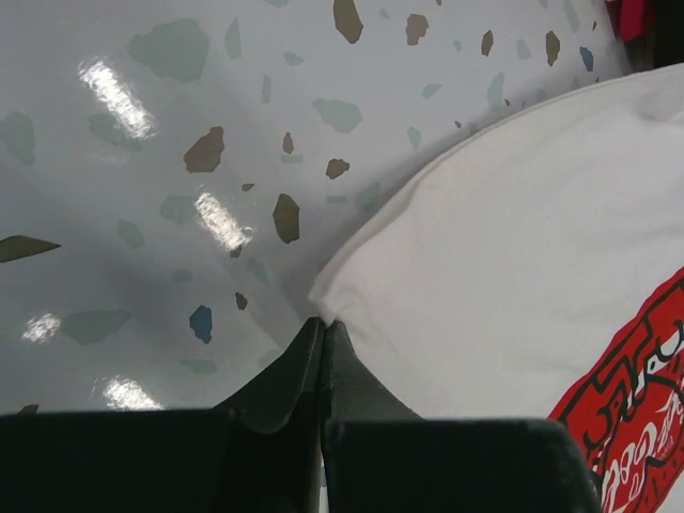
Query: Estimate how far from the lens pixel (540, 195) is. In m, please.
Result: 0.258
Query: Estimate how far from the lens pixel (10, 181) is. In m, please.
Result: 0.131
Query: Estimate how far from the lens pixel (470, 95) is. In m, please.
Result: 0.225
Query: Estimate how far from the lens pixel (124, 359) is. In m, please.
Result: 0.155
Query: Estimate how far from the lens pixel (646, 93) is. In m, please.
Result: 0.288
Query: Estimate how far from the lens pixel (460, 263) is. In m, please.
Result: 0.232
